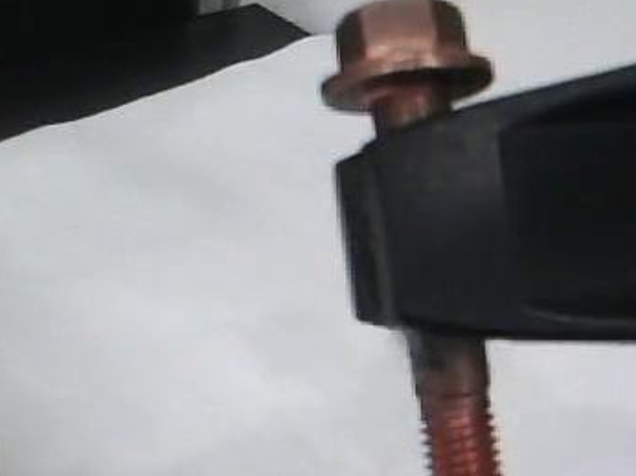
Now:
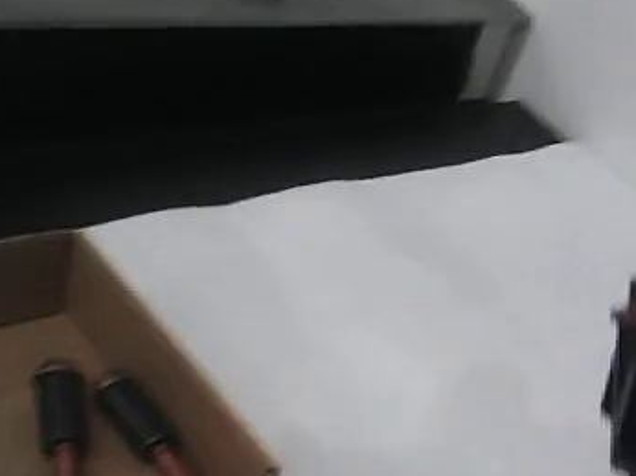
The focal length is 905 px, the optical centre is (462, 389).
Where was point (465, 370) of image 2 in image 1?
[233, 293]
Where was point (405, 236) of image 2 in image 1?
[142, 168]
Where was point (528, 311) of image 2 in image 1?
[297, 218]
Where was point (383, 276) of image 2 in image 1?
[122, 215]
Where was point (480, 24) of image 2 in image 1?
out of view
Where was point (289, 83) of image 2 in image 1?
out of view
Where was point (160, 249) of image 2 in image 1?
out of view
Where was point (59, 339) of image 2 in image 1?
out of view
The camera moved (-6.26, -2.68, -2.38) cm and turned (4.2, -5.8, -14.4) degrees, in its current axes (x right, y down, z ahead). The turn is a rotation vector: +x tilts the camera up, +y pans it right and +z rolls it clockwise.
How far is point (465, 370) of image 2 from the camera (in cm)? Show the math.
Same point in image 1: (233, 293)
Lens distortion: small
Without the rotation = (233, 293) rotated by (-4.2, 5.8, 14.4) degrees = (351, 319)
Parallax in x = 351 − 465 = -114 px
Pixels from centre = 351 − 462 = -111 px
Depth = (focal length × move right − pixels from centre × move ahead) ÷ parallax = (905 × (-6.26) − (-111) × (-2.38)) ÷ (-114) = (-5665.3 − 264.18) ÷ (-114) = -5929.48 ÷ (-114) = 52.0 cm
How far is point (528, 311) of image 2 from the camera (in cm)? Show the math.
Same point in image 1: (297, 218)
Lens distortion: small
Without the rotation = (297, 218) rotated by (-4.2, 5.8, 14.4) degrees = (429, 263)
Parallax in x = 429 − 528 = -99 px
Pixels from centre = 429 − 462 = -33 px
Depth = (focal length × move right − pixels from centre × move ahead) ÷ parallax = (905 × (-6.26) − (-33) × (-2.38)) ÷ (-99) = (-5665.3 − 78.54) ÷ (-99) = -5743.84 ÷ (-99) = 58.0 cm
